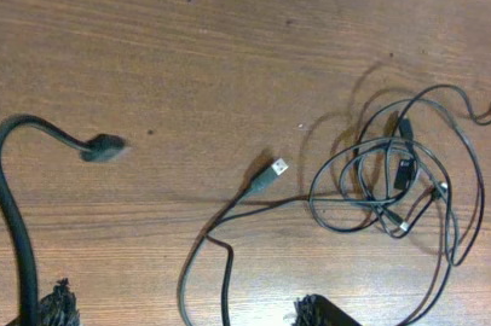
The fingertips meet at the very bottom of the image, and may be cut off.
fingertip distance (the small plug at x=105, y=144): 26.2 centimeters
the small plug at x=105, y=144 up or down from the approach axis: down
